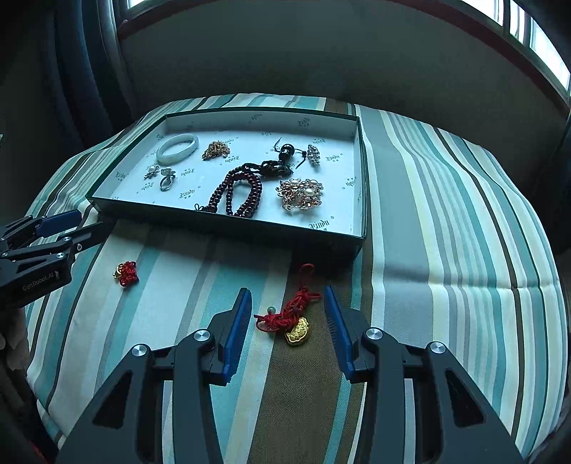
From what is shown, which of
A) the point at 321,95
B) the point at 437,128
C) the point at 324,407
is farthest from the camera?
the point at 321,95

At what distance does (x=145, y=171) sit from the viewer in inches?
10.12

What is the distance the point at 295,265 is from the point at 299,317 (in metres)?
0.044

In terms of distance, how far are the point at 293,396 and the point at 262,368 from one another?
29 mm

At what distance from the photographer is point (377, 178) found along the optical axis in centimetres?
23.7

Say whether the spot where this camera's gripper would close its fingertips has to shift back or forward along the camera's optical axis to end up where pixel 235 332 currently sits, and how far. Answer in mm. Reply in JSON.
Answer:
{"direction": "back", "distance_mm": 44}

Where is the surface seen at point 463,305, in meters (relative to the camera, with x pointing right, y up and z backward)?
(0.156, -0.059, -0.141)

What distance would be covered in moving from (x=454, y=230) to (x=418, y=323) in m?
0.122

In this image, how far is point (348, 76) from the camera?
20.76 inches

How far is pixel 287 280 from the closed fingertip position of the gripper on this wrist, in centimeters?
3.8

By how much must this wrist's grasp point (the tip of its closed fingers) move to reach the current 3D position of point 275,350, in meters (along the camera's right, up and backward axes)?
(-0.010, -0.040, -0.008)

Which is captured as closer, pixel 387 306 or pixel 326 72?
pixel 387 306

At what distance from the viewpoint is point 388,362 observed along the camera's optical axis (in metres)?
0.061

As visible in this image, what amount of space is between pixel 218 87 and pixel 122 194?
0.624 metres

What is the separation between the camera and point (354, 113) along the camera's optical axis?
1.245 feet

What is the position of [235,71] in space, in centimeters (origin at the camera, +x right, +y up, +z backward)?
(-17.8, 57.0, -56.8)

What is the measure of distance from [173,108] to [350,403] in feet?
2.164

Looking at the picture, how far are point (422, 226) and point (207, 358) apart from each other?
217mm

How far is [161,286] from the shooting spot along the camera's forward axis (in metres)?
0.163

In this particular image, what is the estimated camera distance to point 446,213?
204mm

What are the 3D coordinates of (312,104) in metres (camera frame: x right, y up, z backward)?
(0.051, 0.283, -0.396)

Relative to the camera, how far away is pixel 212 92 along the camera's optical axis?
25.24 inches

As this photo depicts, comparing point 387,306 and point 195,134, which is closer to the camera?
point 387,306

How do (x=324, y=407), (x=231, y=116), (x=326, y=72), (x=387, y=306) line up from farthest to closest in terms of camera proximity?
1. (x=326, y=72)
2. (x=231, y=116)
3. (x=387, y=306)
4. (x=324, y=407)

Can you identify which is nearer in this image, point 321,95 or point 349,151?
point 349,151

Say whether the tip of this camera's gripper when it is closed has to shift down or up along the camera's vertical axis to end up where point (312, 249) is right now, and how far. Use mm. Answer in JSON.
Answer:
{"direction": "up", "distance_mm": 28}

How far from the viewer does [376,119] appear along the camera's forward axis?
37.0cm
